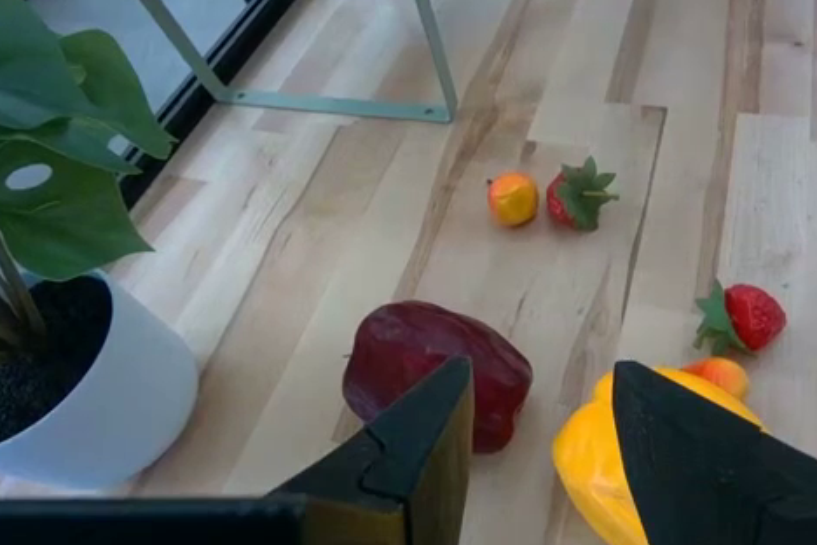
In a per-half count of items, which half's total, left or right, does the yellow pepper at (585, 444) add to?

Right

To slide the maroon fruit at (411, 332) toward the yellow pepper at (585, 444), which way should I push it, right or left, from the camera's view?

Right

